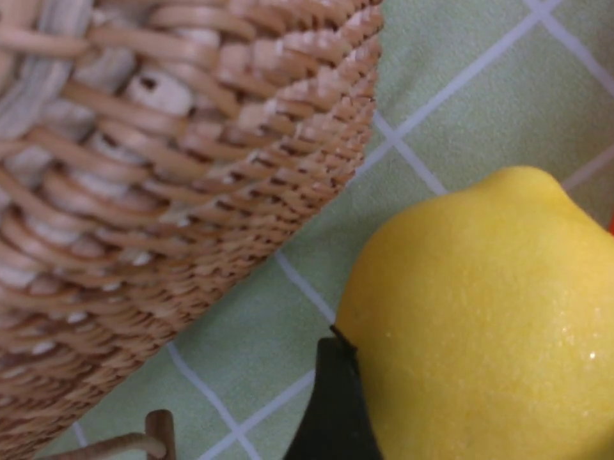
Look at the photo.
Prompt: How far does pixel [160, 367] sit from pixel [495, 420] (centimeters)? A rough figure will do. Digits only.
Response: 11

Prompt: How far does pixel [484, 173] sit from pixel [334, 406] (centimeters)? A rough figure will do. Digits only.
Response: 9

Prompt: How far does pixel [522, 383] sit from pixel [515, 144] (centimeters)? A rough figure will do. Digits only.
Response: 7

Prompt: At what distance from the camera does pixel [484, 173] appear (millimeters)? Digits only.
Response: 153

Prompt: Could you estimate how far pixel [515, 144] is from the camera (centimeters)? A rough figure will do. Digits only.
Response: 15

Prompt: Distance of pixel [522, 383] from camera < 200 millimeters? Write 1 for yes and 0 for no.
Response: 1

